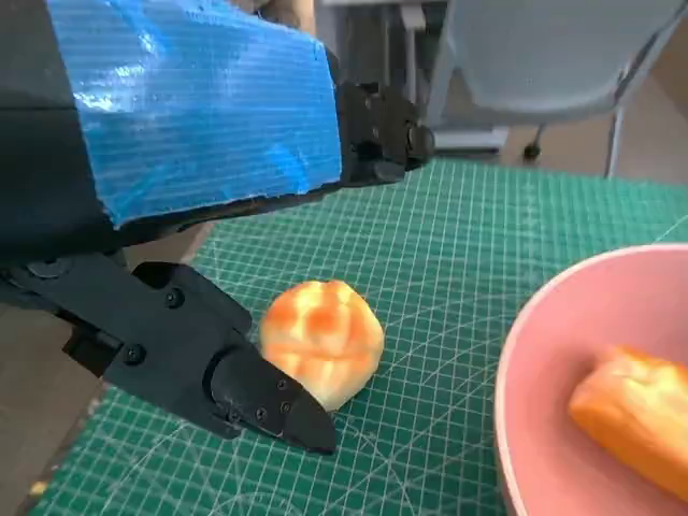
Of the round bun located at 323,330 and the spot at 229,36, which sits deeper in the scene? round bun located at 323,330
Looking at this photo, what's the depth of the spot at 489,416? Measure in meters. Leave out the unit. 0.249
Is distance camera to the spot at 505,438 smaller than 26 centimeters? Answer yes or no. Yes.
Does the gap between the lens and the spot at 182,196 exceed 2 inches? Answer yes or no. Yes.
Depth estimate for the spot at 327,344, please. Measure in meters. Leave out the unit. 0.225
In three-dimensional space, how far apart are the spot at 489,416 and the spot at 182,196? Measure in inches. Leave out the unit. 9.4
